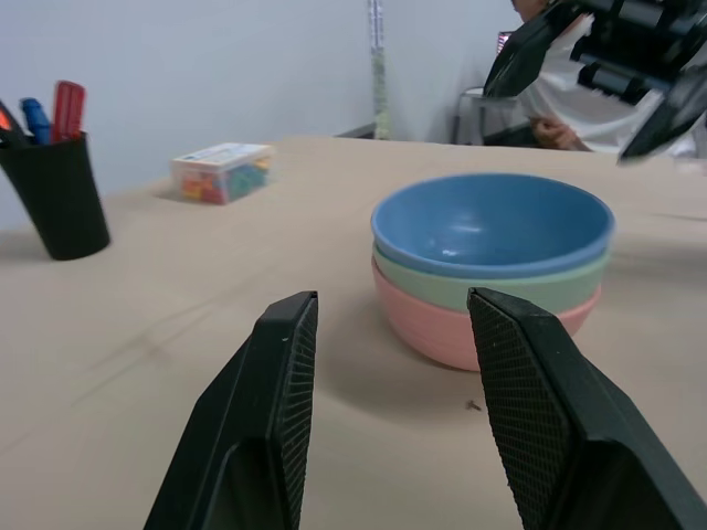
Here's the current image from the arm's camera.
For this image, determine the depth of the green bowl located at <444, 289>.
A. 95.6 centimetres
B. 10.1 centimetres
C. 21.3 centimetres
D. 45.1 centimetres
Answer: C
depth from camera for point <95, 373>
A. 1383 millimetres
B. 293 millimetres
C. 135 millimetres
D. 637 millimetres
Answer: B
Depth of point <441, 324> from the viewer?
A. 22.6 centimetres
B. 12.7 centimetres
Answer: A
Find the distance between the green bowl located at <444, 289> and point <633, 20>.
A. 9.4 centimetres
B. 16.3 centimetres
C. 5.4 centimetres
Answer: B
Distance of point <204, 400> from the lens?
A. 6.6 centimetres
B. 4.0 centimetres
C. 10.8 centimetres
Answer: A
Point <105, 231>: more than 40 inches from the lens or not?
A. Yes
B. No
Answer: B
